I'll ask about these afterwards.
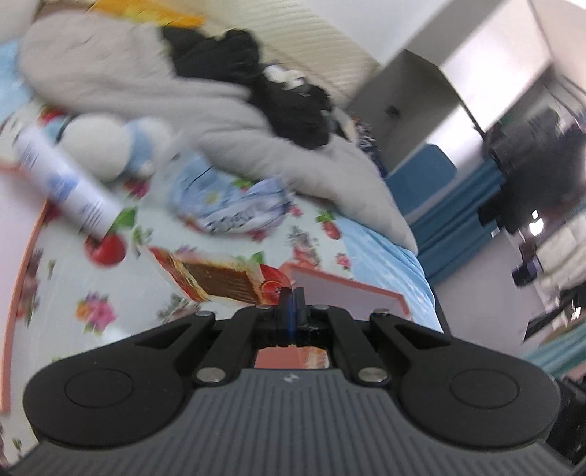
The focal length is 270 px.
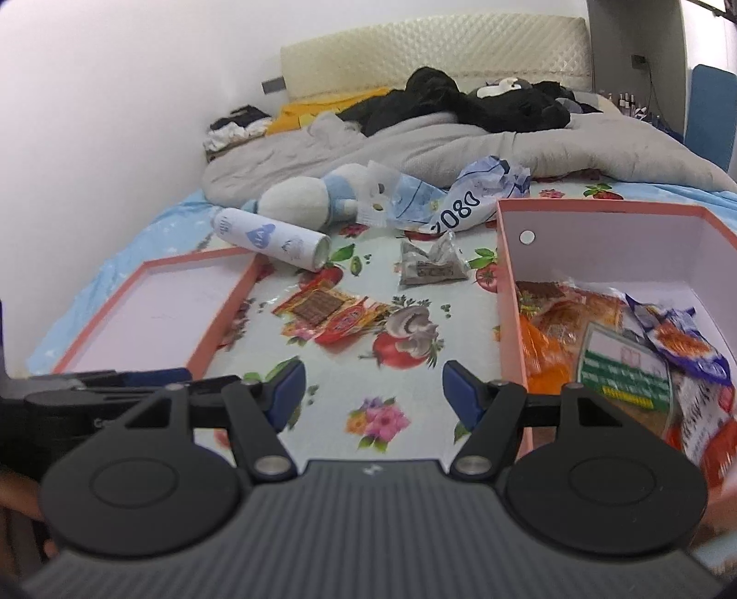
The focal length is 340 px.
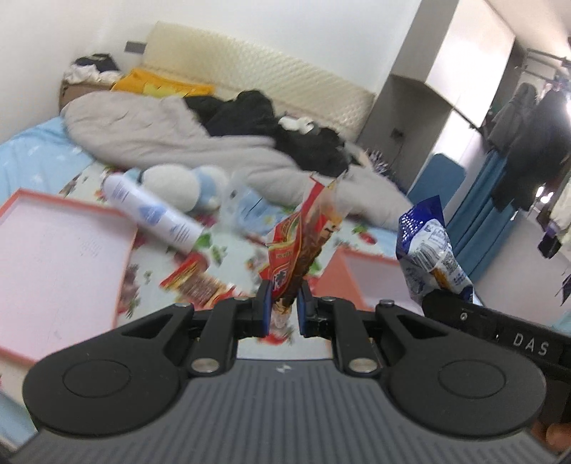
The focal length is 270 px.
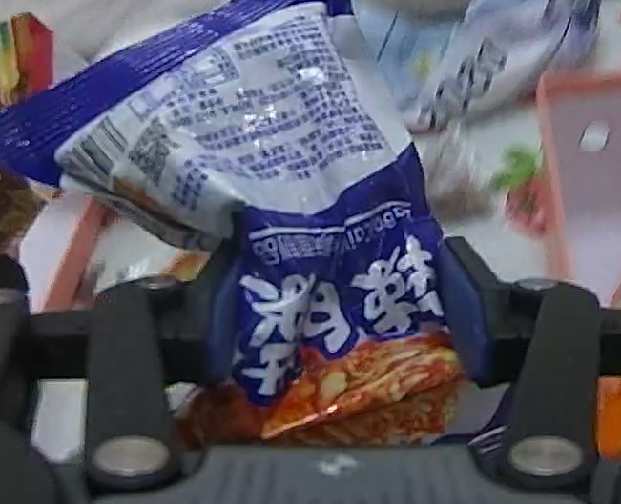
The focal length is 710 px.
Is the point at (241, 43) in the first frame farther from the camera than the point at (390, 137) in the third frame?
No
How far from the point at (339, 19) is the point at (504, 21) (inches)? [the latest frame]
17.7 in
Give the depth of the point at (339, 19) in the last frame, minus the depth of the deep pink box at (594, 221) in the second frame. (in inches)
-7.2 in
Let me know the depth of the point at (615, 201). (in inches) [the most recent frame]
18.3 in
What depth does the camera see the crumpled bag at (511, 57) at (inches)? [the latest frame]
21.9 in
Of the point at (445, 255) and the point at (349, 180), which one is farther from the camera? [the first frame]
The point at (445, 255)
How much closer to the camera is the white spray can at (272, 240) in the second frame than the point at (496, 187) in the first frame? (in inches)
53.2 in
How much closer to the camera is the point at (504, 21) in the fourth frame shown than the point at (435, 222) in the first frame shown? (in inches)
67.5 in
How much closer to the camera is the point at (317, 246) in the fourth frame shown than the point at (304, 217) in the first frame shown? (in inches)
22.9 in
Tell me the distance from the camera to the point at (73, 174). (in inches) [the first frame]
10.9 in
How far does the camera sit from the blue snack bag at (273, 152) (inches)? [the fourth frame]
5.4 in
